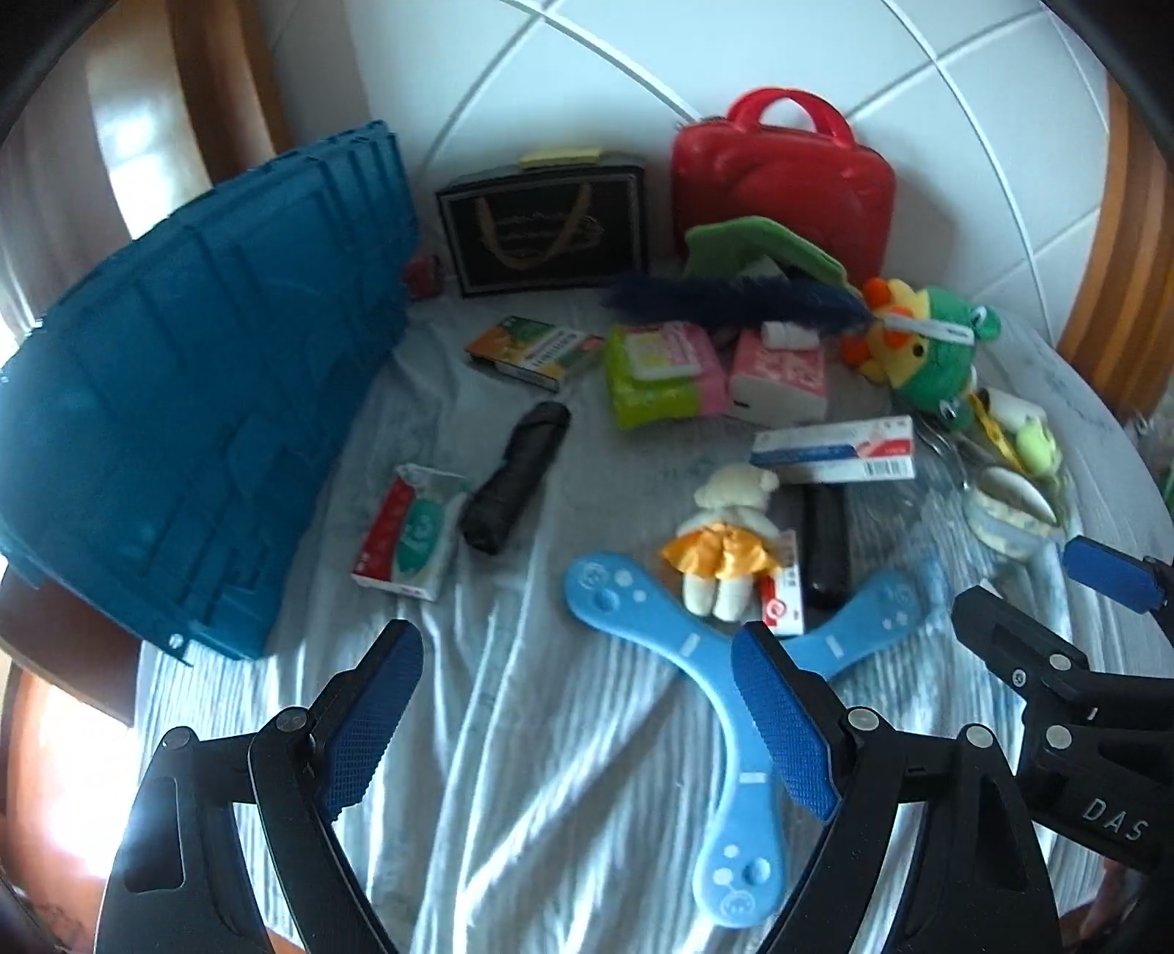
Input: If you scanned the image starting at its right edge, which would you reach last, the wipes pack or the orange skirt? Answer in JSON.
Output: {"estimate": "the wipes pack"}
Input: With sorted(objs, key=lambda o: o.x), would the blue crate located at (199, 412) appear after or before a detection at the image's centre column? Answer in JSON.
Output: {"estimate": "before"}
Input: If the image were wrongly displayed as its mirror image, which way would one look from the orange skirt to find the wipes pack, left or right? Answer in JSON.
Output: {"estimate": "right"}
